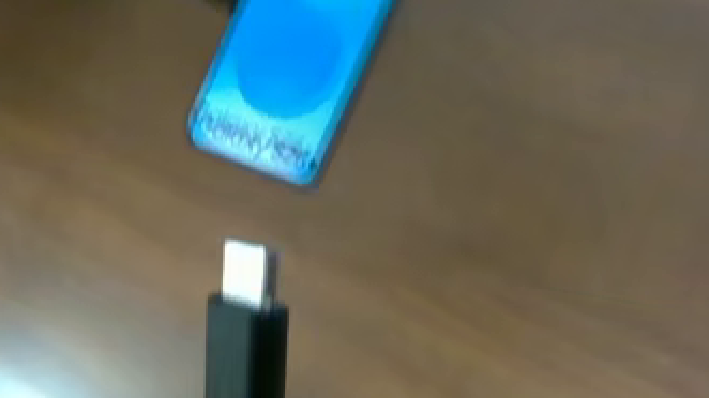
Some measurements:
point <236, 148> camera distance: 33.8 centimetres
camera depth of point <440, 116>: 55.9 centimetres
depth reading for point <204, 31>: 68.3 centimetres
